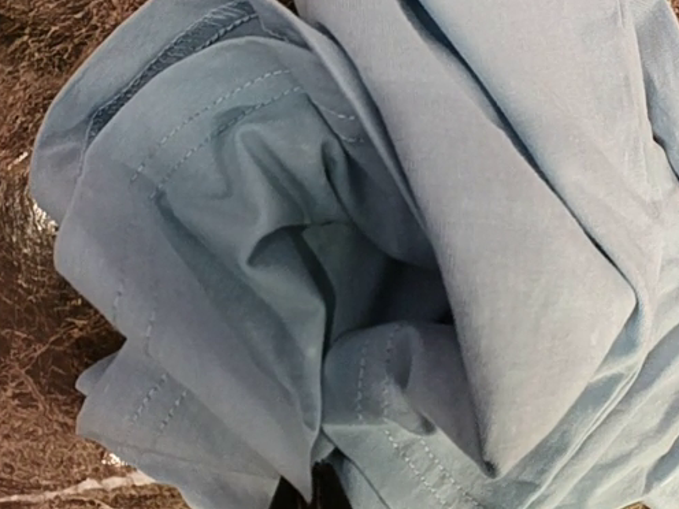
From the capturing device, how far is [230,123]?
0.103 meters

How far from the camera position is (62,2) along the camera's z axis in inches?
4.28

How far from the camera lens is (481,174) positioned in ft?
0.273

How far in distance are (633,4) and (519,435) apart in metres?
0.163

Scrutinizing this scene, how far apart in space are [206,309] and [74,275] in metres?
0.034

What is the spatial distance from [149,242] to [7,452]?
95mm

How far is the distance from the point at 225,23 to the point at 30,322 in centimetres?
10.1

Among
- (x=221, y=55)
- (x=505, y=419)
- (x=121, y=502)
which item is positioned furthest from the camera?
(x=121, y=502)

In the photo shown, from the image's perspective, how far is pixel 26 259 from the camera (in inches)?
4.49

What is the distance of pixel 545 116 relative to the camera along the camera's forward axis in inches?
3.82

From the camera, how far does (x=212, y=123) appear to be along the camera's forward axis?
10.2 cm

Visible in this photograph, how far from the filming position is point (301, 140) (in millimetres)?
103

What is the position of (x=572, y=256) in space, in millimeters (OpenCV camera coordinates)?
(47, 1, 86)

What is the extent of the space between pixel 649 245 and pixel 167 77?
5.02 inches

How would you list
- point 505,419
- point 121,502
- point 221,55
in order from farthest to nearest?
point 121,502 > point 221,55 > point 505,419

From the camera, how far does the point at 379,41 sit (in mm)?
87

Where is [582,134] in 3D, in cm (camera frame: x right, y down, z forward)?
(5.9, -2.8, 10.1)

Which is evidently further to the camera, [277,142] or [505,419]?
[277,142]

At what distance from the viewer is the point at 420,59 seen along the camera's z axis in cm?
8.6

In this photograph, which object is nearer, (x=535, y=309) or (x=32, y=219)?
(x=535, y=309)

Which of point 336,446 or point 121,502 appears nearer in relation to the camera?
point 336,446

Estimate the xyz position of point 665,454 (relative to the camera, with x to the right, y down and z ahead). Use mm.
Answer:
(135, 83, 150)
